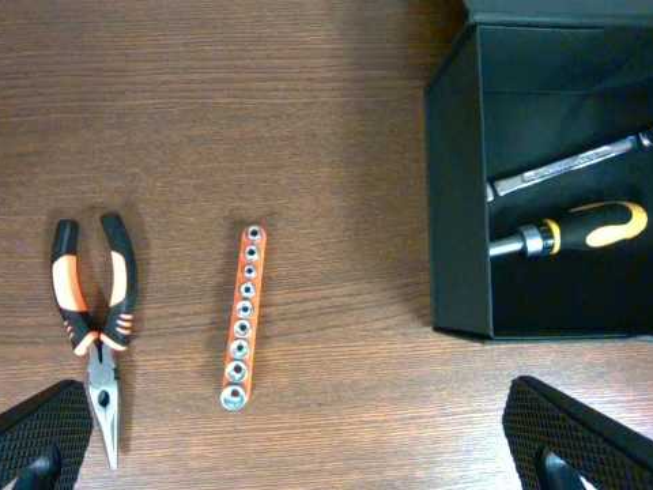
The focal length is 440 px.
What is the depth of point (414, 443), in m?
0.30
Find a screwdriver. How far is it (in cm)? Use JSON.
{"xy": [600, 223], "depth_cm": 29.1}
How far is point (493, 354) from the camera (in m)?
0.31
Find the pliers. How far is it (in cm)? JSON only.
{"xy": [91, 339], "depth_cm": 28.6}
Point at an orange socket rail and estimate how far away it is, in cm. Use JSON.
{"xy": [252, 252], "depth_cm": 30.0}
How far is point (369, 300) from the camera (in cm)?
31.1
